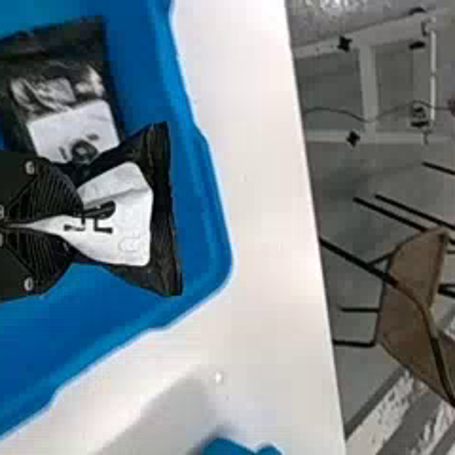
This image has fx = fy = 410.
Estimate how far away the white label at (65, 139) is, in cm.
28.0
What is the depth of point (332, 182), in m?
1.789
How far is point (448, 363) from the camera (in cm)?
147.9
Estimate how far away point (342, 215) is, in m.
1.880
